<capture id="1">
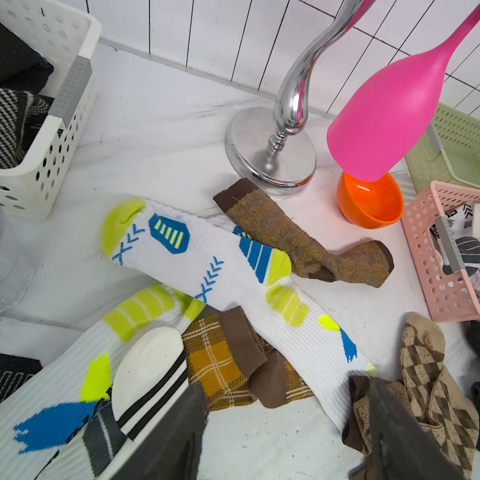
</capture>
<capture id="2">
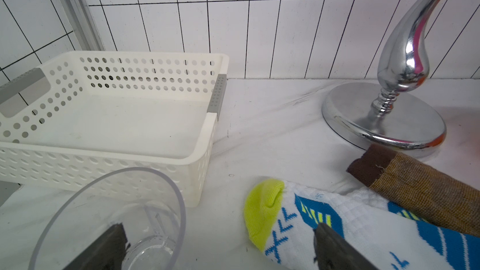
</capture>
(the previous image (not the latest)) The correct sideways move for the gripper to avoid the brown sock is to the left.
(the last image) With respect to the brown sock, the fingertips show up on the left side of the frame.
